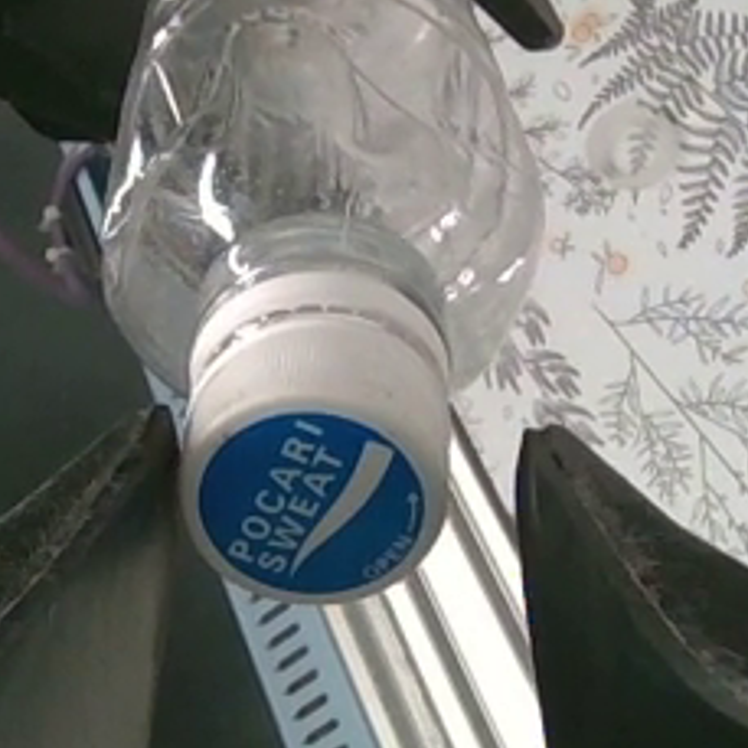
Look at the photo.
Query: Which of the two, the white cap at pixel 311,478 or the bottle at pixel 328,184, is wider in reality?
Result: The bottle.
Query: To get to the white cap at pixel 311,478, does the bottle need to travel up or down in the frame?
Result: Down.
